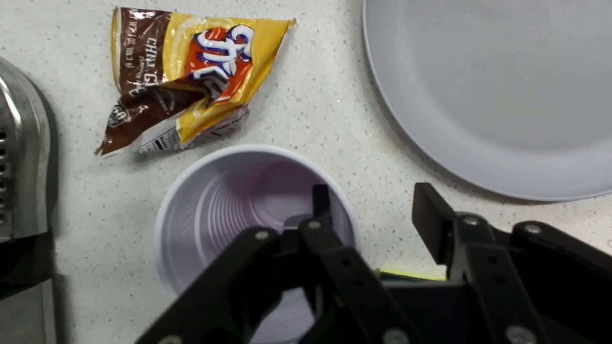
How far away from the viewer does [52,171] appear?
27.2 cm

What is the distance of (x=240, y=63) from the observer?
8.92 inches

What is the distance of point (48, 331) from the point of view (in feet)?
0.85

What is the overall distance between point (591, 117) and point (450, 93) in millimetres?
100

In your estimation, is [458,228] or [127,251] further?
[127,251]

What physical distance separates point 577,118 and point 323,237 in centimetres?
23.6

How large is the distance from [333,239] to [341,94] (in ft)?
0.55

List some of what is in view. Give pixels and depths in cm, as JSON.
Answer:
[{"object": "snack bag", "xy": [206, 72], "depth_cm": 21.0}]

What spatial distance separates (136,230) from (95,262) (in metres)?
0.04

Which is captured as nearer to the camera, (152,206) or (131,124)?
(131,124)

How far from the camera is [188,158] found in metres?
0.27

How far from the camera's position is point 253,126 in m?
0.27

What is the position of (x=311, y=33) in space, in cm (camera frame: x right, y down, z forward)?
(0.2, -10.2, 25.8)

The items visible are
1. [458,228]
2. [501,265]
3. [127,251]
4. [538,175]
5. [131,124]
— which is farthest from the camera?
[127,251]

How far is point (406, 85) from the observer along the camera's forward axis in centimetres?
25.2

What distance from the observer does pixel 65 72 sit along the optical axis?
26.9 centimetres

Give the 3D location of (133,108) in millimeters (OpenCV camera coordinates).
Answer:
(-112, -41, 225)

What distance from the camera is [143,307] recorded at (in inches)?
11.12
